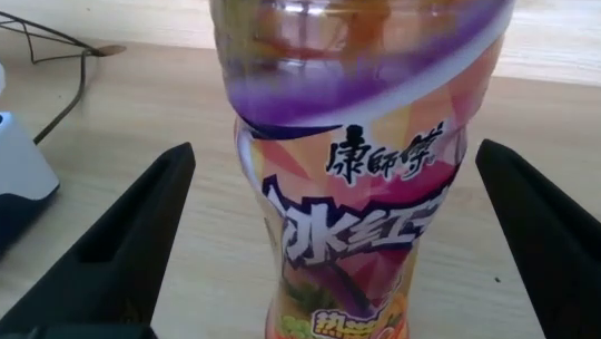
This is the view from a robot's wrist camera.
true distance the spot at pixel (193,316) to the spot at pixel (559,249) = 18.7 cm.
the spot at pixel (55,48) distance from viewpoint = 55.6 cm.
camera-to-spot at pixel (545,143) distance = 33.6 cm.
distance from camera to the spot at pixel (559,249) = 8.2 cm.
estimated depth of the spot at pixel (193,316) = 20.9 cm.
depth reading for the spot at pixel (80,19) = 59.9 cm.
